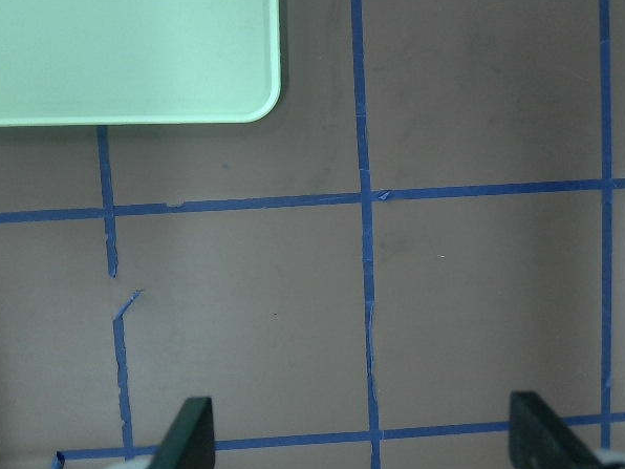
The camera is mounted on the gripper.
[request] What's the distance from my viewpoint to the point at (351, 318)?
[reply] Roughly 0.48 m.
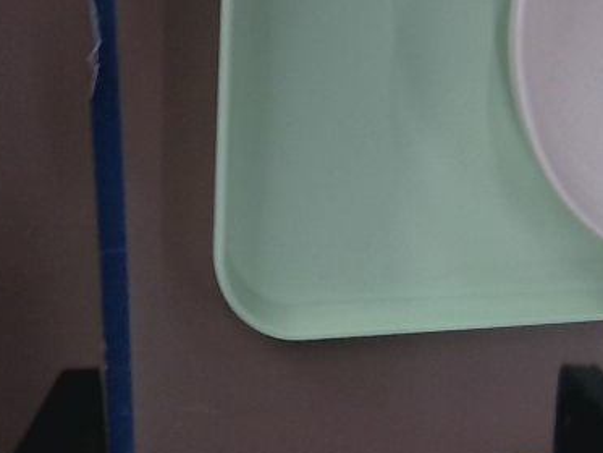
[request] What's the distance from my viewpoint to the point at (568, 408)?
[reply] Roughly 0.14 m.
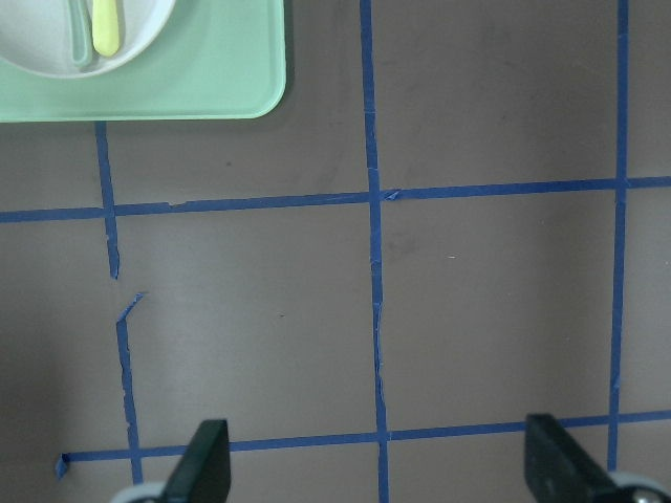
[request] What's the distance from my viewpoint to the point at (41, 475)?
[reply] Roughly 0.48 m.
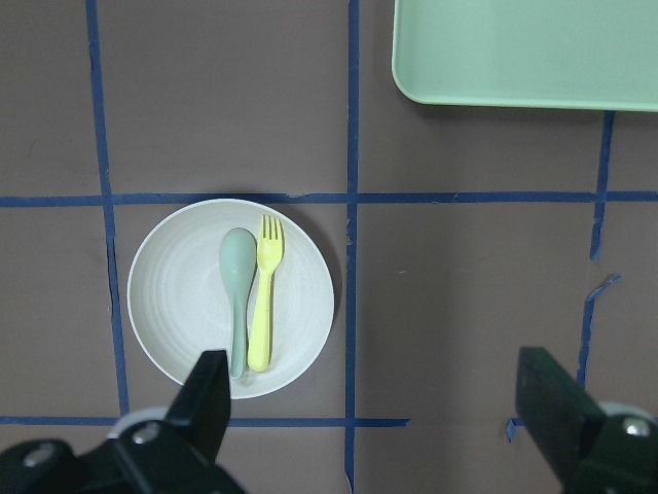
[request] What's the distance from my viewpoint to the point at (2, 410)?
[reply] Roughly 0.51 m.
